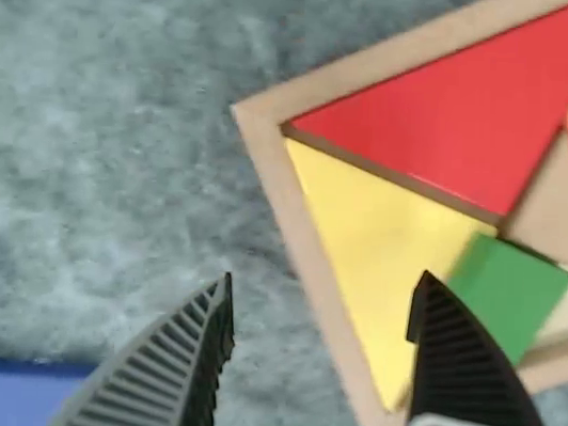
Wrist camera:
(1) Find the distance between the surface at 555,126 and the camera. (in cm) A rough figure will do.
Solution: 13 cm
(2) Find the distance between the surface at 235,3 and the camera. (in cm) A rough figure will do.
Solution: 13 cm
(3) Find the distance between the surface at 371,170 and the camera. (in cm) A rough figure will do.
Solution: 13 cm
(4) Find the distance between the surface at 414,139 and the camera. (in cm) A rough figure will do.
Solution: 13 cm
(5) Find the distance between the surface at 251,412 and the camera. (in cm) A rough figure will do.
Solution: 16 cm
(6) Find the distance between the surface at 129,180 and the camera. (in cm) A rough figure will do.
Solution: 15 cm
